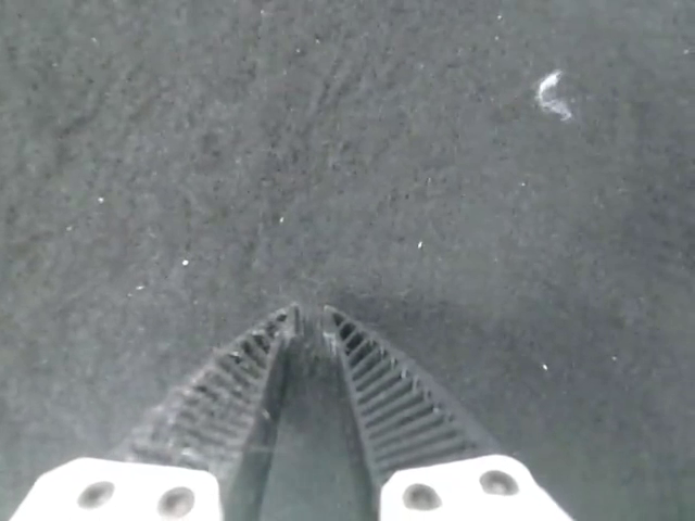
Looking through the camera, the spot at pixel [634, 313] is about 13.9cm away.
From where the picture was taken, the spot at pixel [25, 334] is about 13.6cm away.
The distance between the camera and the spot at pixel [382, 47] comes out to 14.2cm.
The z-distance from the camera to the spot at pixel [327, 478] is 13.5cm.
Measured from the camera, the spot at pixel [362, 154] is 14.0cm away.
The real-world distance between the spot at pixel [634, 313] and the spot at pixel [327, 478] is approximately 9.7cm.
